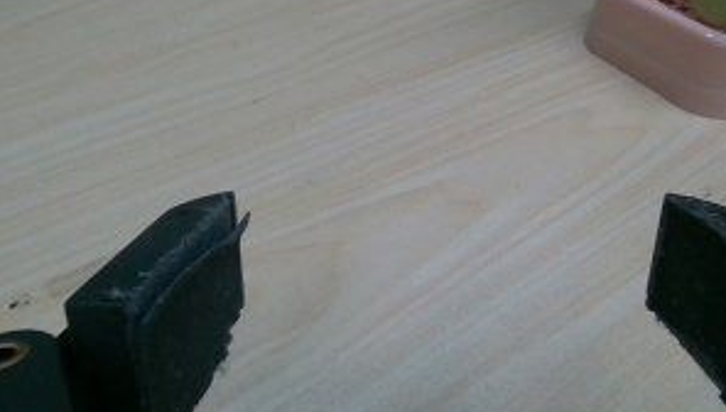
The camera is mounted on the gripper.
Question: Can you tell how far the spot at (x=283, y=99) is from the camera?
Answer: Approximately 0.246m.

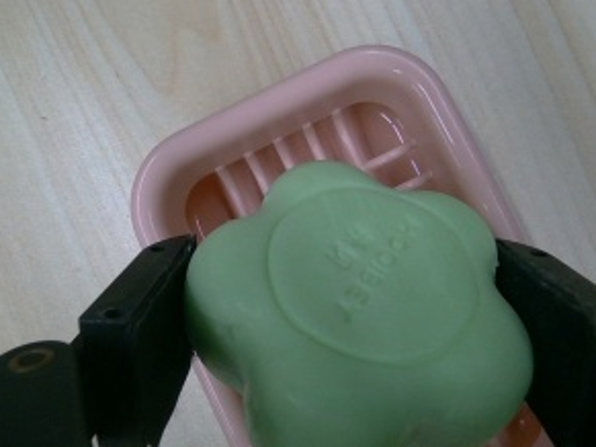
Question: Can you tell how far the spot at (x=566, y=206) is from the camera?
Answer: Approximately 0.137m.

